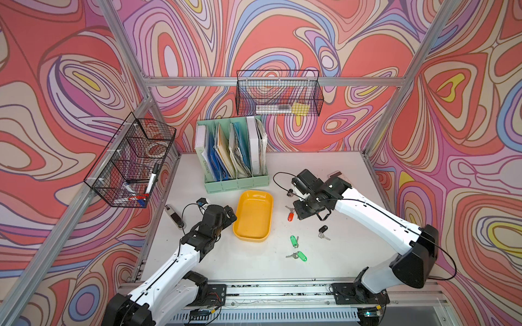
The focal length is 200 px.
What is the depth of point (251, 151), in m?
0.981
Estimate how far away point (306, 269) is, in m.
0.826
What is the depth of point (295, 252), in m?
0.848
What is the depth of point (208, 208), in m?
0.652
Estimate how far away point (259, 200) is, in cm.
101.5
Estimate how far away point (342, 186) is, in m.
0.540
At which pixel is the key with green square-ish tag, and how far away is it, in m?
(299, 254), 0.847 m
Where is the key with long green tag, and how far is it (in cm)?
(294, 241), 88.9 cm
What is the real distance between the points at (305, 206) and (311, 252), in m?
0.309
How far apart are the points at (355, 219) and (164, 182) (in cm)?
102.0
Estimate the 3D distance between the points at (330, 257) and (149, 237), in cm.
83.9
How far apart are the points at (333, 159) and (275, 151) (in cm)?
36.6
